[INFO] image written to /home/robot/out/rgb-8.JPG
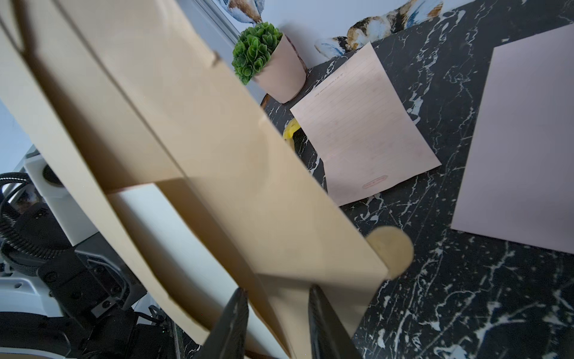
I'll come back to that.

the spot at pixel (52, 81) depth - 6 cm
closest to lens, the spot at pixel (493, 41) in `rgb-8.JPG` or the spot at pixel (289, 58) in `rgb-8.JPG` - the spot at pixel (493, 41) in `rgb-8.JPG`
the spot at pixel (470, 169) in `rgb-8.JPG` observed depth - 20 cm
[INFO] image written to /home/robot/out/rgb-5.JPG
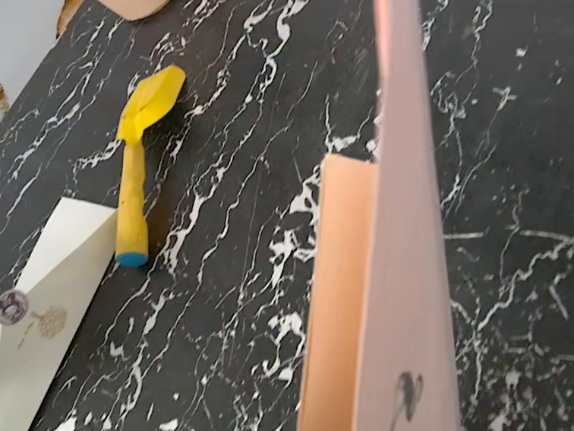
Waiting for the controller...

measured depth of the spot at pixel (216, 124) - 46 cm
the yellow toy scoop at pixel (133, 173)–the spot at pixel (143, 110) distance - 6 cm
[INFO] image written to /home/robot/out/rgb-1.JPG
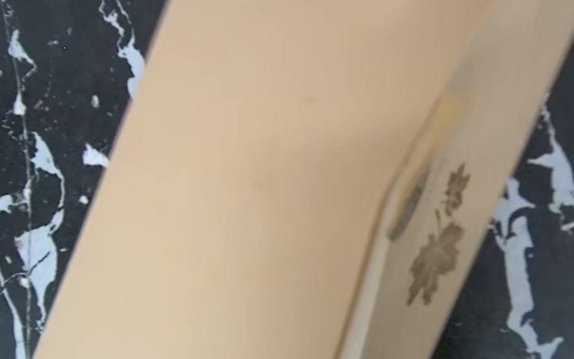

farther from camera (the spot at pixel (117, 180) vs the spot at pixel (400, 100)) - the spot at pixel (117, 180)
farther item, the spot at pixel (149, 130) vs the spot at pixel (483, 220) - the spot at pixel (149, 130)
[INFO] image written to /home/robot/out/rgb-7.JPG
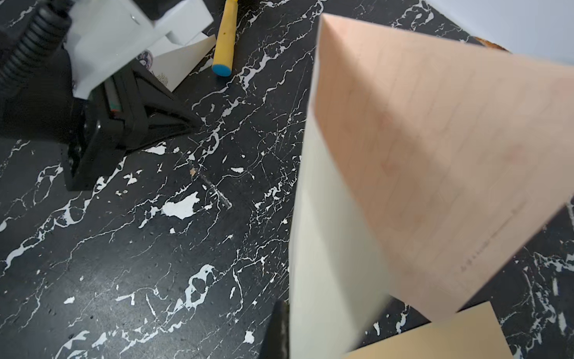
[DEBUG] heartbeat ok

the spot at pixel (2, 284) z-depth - 27 cm
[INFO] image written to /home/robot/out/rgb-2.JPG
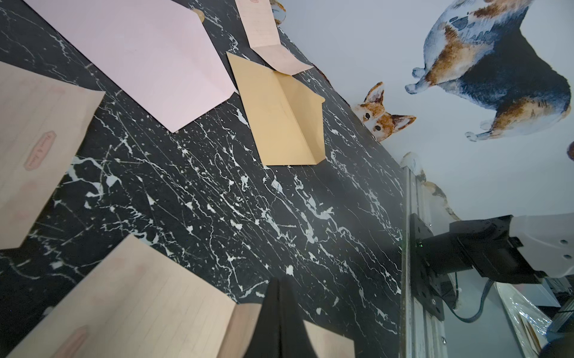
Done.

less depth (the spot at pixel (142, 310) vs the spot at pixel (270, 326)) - the spot at pixel (270, 326)
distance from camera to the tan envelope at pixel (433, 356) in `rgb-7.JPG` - 28 cm
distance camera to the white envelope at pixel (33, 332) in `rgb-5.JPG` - 41 cm
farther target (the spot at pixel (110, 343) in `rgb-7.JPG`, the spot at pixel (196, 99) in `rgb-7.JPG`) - the spot at pixel (196, 99) in `rgb-7.JPG`
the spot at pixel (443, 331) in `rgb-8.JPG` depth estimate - 16 cm
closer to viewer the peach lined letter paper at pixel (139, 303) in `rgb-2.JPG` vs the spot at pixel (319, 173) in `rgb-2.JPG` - the peach lined letter paper at pixel (139, 303) in `rgb-2.JPG`
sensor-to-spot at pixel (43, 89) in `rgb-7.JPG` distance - 14 cm
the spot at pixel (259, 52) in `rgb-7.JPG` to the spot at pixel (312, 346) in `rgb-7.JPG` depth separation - 30 cm
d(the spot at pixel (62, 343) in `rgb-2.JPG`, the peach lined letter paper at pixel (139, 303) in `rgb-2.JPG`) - 4 cm
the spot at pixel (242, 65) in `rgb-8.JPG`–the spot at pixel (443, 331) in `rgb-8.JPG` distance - 56 cm
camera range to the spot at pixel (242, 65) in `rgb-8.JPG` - 51 cm
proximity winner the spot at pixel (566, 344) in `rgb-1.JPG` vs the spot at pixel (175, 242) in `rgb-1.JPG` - the spot at pixel (566, 344) in `rgb-1.JPG`
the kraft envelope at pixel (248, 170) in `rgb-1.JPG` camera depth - 13 cm
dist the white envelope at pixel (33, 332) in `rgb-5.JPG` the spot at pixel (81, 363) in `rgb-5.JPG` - 4 cm
